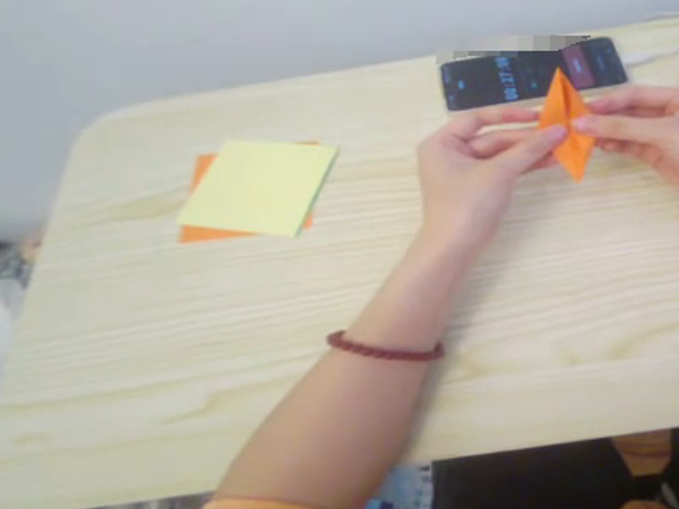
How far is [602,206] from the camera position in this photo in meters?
0.328

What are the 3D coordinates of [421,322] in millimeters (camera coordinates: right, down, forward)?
(44, 49, 304)

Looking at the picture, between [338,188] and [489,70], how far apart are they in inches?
6.82

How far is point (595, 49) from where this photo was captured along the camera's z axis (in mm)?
369

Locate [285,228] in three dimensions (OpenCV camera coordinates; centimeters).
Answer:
(-3.6, -2.6, 42.9)

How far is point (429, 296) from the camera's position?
30.1cm

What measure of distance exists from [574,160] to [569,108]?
1.62 inches

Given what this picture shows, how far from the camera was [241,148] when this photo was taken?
476 millimetres

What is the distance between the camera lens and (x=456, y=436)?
0.318m

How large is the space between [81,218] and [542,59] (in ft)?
1.281

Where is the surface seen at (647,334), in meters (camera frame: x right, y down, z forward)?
(0.175, 0.067, 0.291)

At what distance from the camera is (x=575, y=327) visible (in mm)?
312

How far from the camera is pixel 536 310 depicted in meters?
0.326

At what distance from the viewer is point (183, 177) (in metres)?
0.487

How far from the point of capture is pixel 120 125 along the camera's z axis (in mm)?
531
